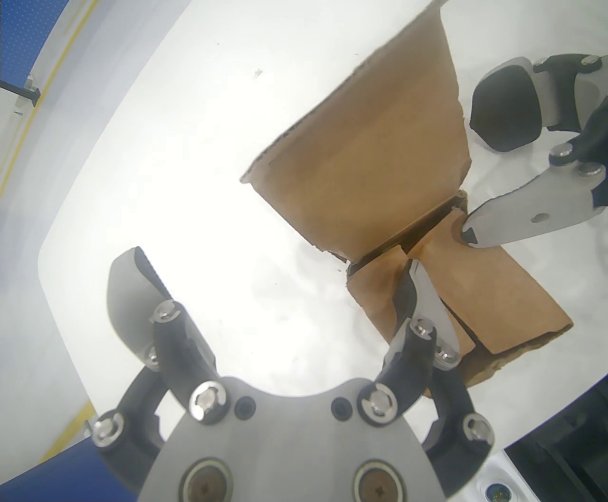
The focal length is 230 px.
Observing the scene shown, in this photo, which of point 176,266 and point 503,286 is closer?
point 503,286

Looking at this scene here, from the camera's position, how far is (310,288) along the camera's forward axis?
22.1 centimetres

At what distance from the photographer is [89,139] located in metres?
1.531

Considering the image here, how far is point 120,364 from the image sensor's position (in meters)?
0.325

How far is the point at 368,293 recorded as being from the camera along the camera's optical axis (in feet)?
0.469

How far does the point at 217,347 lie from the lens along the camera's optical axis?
0.260 metres

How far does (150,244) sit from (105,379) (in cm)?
23.9

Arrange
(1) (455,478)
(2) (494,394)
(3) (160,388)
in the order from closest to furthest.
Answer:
(1) (455,478), (3) (160,388), (2) (494,394)

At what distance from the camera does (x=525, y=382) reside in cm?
15.9

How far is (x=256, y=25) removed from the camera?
25.0cm

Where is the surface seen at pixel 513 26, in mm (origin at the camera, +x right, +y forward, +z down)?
(186, 163, -191)

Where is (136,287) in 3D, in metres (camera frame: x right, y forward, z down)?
(-0.060, 0.083, 0.014)

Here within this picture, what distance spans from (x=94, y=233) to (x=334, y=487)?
18.12 inches

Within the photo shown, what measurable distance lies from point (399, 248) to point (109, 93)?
7.140 feet

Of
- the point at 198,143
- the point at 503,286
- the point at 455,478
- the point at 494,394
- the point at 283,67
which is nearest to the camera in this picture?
the point at 455,478

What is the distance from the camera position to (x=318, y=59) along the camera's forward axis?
224 millimetres

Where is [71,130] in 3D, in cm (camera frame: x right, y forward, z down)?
(-177.4, 165.1, -95.2)

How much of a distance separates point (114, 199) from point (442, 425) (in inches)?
17.27

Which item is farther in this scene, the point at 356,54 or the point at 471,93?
the point at 356,54

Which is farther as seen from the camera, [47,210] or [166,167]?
[47,210]

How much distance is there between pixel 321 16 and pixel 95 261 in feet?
1.498

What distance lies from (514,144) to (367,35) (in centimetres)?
16.6

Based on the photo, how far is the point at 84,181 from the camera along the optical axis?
0.360m
